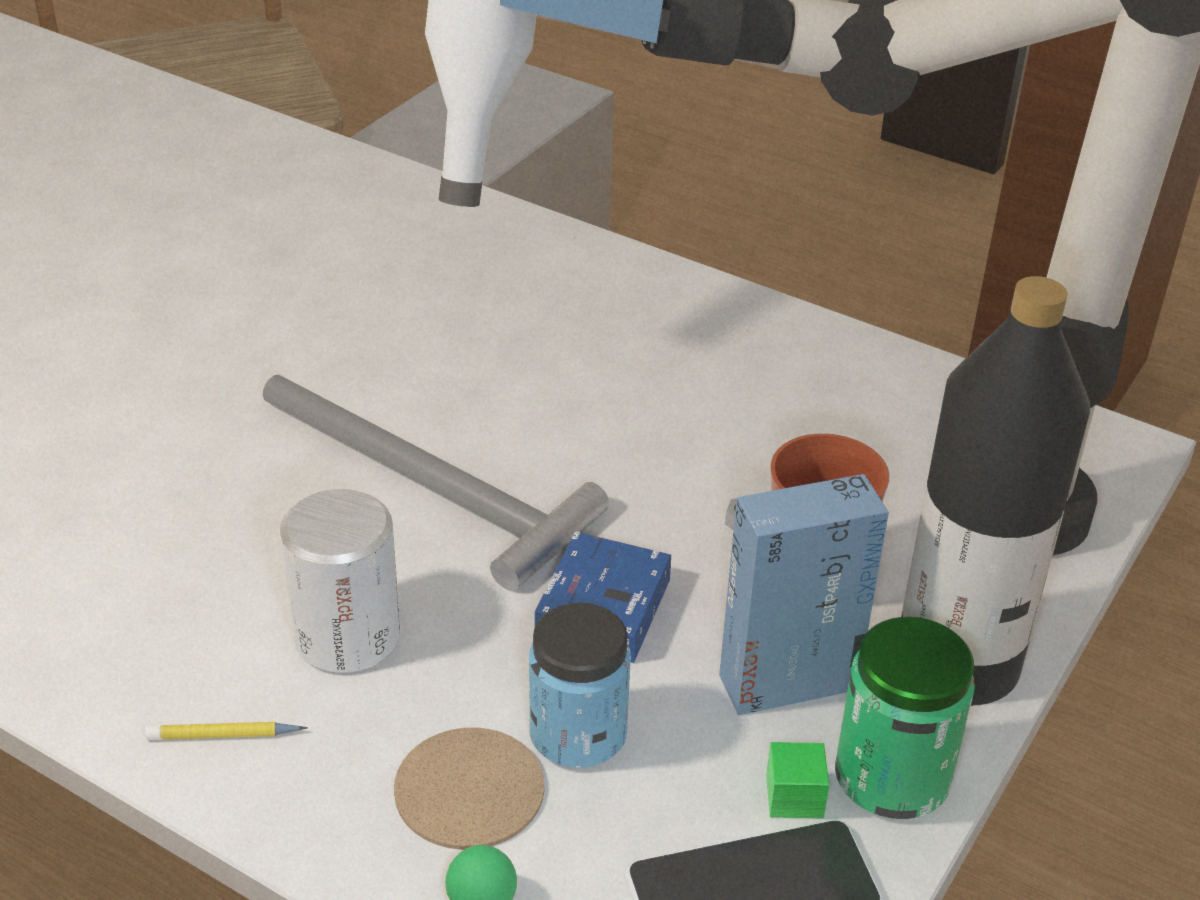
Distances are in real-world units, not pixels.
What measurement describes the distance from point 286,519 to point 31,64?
3.125 feet

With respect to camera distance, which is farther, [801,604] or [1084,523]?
[1084,523]

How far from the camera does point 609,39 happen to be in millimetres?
3977

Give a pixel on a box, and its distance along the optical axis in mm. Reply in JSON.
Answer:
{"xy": [610, 582], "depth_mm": 1200}

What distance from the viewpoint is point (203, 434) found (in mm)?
1360

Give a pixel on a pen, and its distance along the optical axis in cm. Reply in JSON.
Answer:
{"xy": [218, 730], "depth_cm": 111.1}

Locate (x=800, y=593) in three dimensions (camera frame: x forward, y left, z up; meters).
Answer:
(1.082, -0.128, -0.092)

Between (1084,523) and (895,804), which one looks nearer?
(895,804)

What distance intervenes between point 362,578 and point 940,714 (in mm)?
380

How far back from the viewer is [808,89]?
3808 mm

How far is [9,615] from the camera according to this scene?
119.9 centimetres

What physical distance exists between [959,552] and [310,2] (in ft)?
11.023

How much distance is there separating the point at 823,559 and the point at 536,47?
305.3 cm

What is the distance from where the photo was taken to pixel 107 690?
3.764 feet

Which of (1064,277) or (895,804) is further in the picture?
(1064,277)

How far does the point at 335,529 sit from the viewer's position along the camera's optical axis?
111.4 centimetres

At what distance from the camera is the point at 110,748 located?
1.108 meters

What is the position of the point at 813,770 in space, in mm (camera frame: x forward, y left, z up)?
(1064, -134, -201)

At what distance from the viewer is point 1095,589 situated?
1.246m
